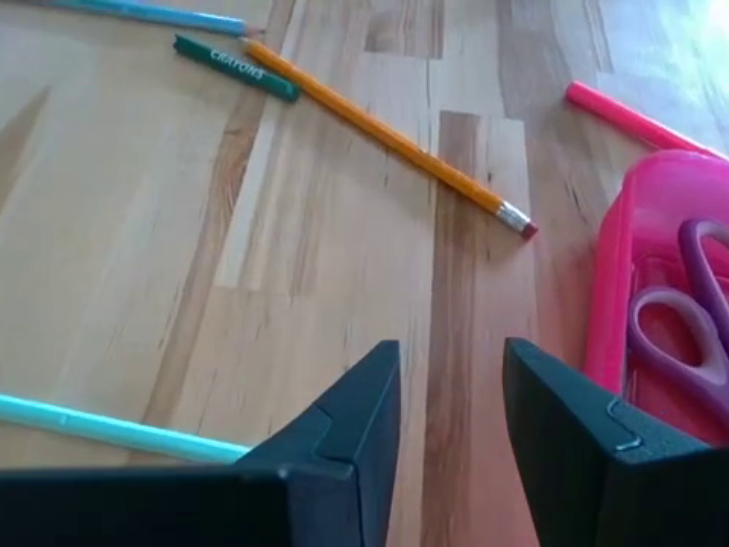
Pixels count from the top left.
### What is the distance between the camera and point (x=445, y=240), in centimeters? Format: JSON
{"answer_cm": 21.2}

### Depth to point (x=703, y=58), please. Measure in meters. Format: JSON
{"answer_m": 0.281}

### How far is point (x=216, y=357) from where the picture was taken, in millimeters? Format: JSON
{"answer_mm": 185}

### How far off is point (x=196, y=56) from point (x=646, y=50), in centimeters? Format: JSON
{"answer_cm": 25.8}

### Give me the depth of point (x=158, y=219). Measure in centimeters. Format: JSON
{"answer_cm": 21.4}

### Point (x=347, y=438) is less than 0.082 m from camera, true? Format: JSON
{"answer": true}

